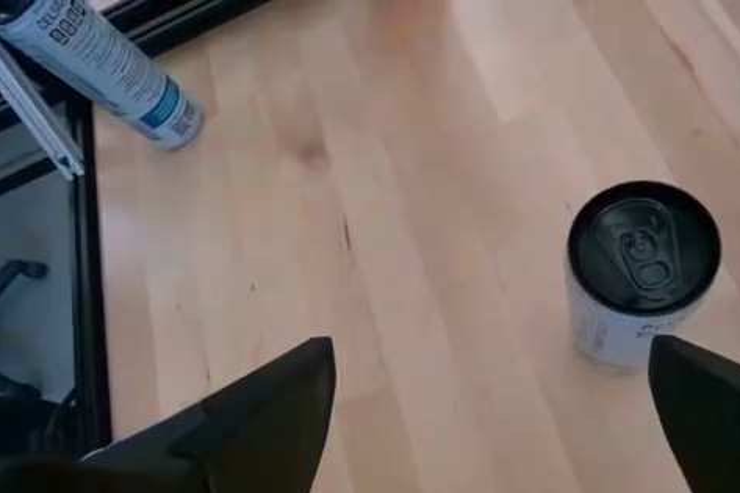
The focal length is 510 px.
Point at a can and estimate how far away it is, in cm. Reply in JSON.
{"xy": [643, 244], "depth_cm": 19.0}
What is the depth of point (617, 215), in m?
0.196
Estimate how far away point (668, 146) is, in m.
0.361
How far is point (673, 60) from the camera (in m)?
0.380
